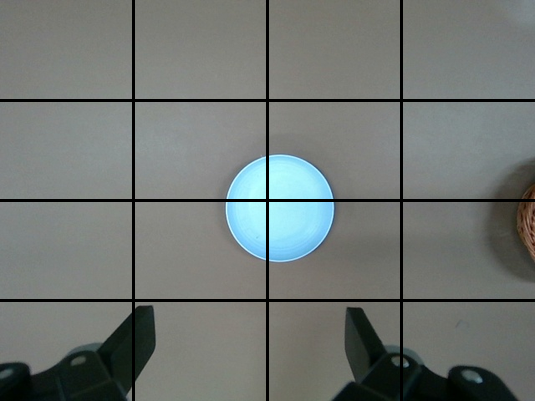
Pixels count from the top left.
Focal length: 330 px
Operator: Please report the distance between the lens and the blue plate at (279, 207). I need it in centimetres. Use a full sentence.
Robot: As far as I can tell, the blue plate at (279, 207) is 61.2 cm from the camera.
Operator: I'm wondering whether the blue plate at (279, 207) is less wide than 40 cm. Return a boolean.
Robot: true
